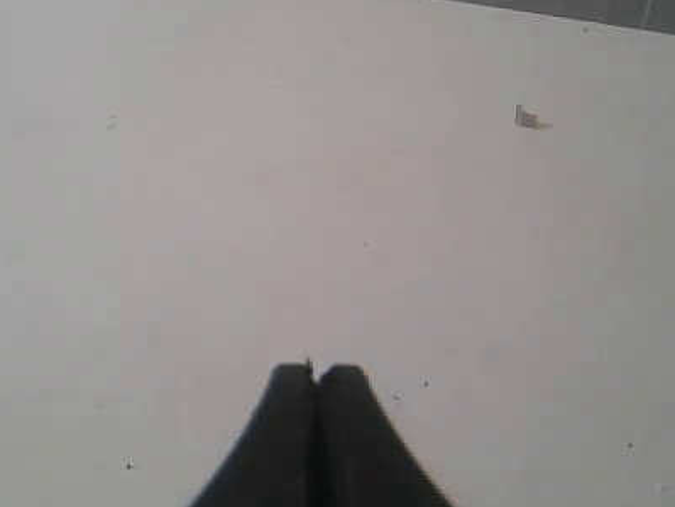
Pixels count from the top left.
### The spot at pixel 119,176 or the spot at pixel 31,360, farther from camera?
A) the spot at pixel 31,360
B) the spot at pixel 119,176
B

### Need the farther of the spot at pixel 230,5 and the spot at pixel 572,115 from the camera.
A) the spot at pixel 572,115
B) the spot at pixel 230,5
B

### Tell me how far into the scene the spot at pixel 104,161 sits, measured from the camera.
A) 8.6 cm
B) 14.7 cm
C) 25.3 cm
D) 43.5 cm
D

